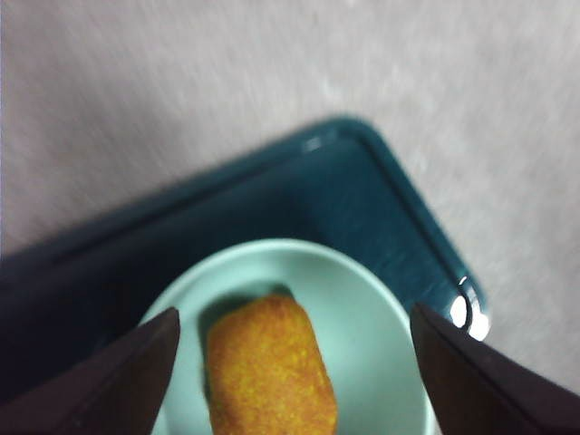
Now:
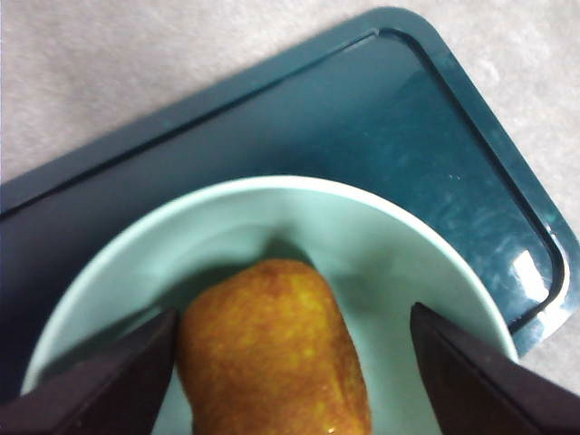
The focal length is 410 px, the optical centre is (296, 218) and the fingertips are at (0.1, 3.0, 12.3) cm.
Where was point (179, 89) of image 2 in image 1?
[193, 167]
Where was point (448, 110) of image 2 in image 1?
[388, 192]
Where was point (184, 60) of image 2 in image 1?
[197, 146]
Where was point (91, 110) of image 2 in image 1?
[125, 180]
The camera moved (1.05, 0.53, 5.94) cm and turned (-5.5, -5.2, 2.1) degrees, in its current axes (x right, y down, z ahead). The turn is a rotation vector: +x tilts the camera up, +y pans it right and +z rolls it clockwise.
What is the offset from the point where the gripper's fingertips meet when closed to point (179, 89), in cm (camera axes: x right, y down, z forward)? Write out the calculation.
Same point in image 1: (193, 167)
Lens distortion: small
Without the rotation = (193, 167) rotated by (5.5, 5.2, -2.1) degrees = (228, 131)
Disparity in x = 228 − 179 = 49 px
Pixels from centre = 228 − 296 = -68 px
Depth = (focal length × move right − pixels from centre × move ahead) ÷ disparity = (410 × 1.05 − (-68) × 5.94) ÷ 49 = (430.5 − (-403.92)) ÷ 49 = 834.42 ÷ 49 = 17.0 cm
Right of the camera = (x − centre x) × depth ÷ focal length = (179 − 296) × 17.0 ÷ 410 = -4.9 cm
Down from the camera = (y − centre y) × depth ÷ focal length = (89 − 218) × 17.0 ÷ 410 = -5.3 cm
From the fingertips = (right, down, depth) − fingertips = (-4.9, -5.3, 17.0) − (0.1, 3.0, 12.3) = (-5.0, -8.3, 4.7) cm
Is that point where the fingertips would close? no
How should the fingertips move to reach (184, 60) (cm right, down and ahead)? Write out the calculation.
Same point in image 1: (197, 146)
Lens distortion: small
Without the rotation = (197, 146) rotated by (5.5, 5.2, -2.1) degrees = (231, 109)
Disparity in y = 109 − 60 = 49 px
Pixels from centre = 109 − 218 = -109 px
Depth = (focal length × move down − pixels from centre × move ahead) ÷ disparity = (410 × 0.53 − (-109) × 5.94) ÷ 49 = (217.3 − (-647.46)) ÷ 49 = 864.76 ÷ 49 = 17.6 cm
Right of the camera = (x − centre x) × depth ÷ focal length = (184 − 296) × 17.6 ÷ 410 = -4.8 cm
Down from the camera = (y − centre y) × depth ÷ focal length = (60 − 218) × 17.6 ÷ 410 = -6.8 cm
From the fingertips = (right, down, depth) − fingertips = (-4.8, -6.8, 17.6) − (0.1, 3.0, 12.3) = (-4.9, -9.8, 5.3) cm
Is that point where the fingertips would close? no
